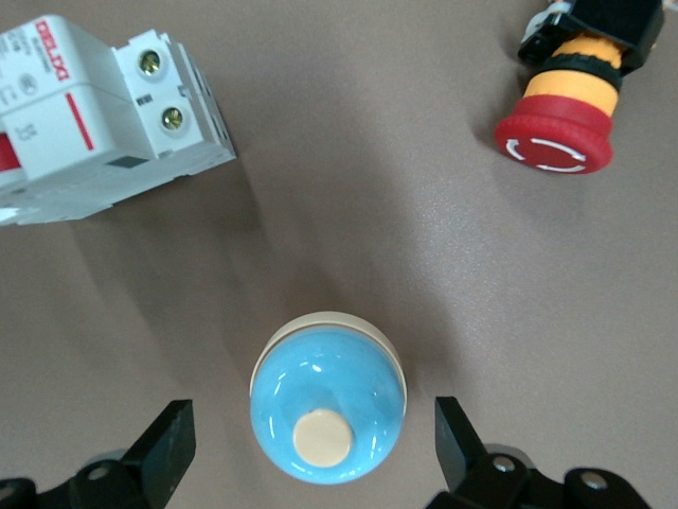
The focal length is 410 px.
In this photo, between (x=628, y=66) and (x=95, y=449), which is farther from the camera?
(x=95, y=449)

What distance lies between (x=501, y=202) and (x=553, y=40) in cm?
5.8

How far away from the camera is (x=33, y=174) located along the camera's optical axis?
0.340ft

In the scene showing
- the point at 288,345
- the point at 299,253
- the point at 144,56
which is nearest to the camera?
the point at 144,56

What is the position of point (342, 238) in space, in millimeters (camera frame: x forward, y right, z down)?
(167, 1, -7)

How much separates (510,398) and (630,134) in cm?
11.6

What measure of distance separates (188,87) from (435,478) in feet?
0.596

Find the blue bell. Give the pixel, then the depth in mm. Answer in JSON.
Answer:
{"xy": [326, 398], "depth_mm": 137}

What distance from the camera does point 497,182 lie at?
16.2cm

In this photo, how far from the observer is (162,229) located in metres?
0.169

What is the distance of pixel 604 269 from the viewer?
0.537 ft

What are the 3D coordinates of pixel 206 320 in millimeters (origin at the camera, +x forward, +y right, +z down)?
(173, -57, 27)

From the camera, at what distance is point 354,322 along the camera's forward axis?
0.164 metres

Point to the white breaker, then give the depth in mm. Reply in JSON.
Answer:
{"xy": [94, 119], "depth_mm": 103}

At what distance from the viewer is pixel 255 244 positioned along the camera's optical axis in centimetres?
16.9

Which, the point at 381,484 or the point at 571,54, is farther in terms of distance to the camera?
the point at 381,484

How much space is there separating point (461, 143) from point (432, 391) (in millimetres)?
103

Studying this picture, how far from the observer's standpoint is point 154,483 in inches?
4.61

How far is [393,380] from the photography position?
0.150 meters
